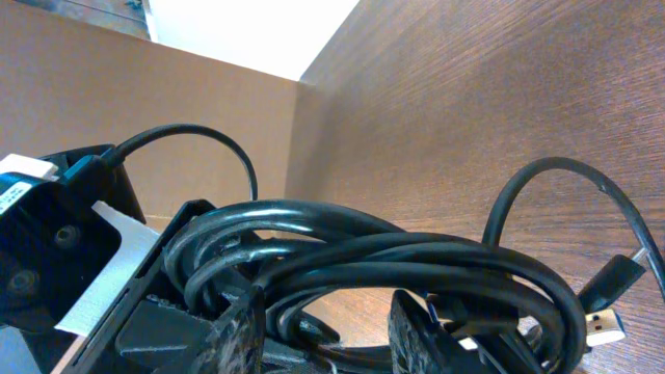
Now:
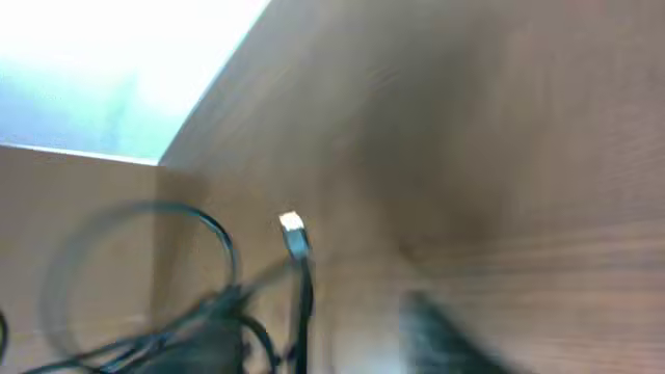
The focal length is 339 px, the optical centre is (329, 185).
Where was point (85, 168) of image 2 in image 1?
[234, 77]
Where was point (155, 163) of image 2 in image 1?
[297, 79]
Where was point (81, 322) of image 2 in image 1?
hidden
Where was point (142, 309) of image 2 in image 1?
hidden
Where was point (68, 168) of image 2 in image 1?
[219, 75]
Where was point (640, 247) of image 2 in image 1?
out of view
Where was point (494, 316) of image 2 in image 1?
out of view
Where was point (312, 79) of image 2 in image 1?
out of view
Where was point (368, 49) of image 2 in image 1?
out of view
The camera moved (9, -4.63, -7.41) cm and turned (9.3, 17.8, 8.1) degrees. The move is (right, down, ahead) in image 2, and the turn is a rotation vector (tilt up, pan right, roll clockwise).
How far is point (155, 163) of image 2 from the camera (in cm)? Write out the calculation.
Same point in image 1: (297, 79)
Lens distortion: small
Corrected for the turn = (297, 79) rotated by (-9.3, -17.8, -8.1) degrees = (175, 144)
Parallax in x = 175 - 155 = 20 px
Pixels from centre = 175 - 329 = -154 px
Depth = (focal length * move right - pixels from centre * move ahead) / parallax = (339 * 9 - (-154) * (-7.41)) / 20 = (3051 - 1141.14) / 20 = 1909.86 / 20 = 95.5 cm
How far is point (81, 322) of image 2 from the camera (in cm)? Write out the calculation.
Same point in image 1: hidden, so can't triangulate
Depth: about 77.4 cm
